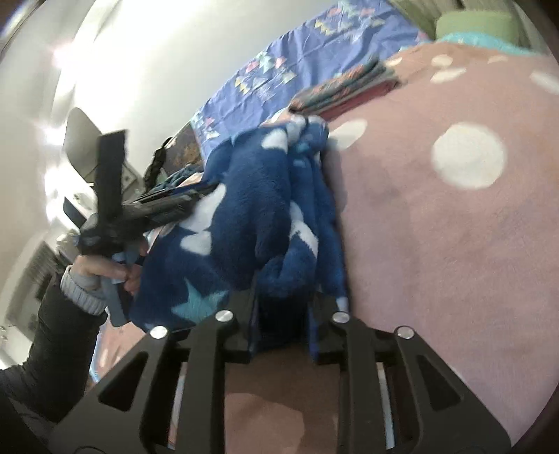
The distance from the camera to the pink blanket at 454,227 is 0.104m.
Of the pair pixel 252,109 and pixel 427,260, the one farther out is pixel 252,109.
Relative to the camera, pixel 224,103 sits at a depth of 1.122m.
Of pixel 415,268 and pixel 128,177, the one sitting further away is pixel 128,177.
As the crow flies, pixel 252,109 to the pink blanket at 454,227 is 1.182m.
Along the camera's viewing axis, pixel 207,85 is 1.175m out.
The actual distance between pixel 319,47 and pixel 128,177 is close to 4.057m.
